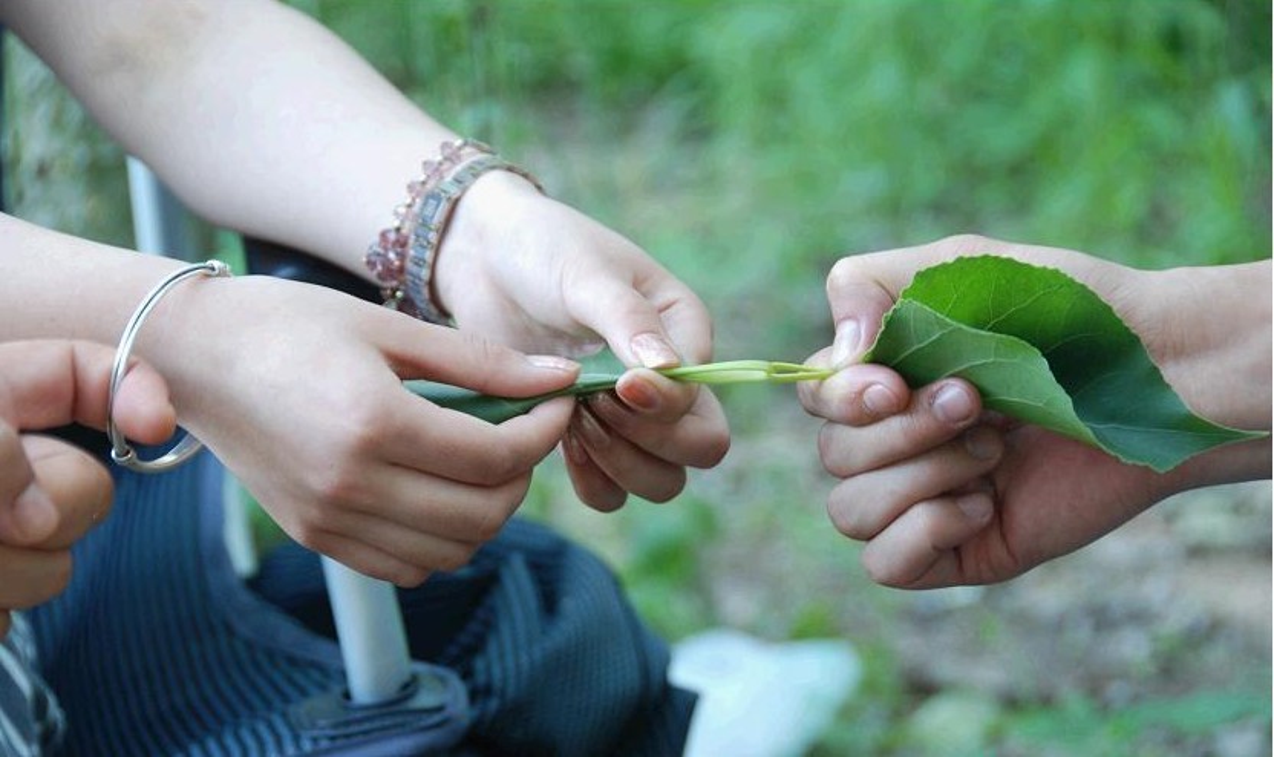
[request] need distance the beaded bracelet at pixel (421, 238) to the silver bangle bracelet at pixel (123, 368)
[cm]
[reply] 17.0cm
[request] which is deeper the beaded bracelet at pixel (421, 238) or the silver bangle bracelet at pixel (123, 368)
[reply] the beaded bracelet
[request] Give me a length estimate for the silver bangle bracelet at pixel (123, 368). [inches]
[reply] 2.2in
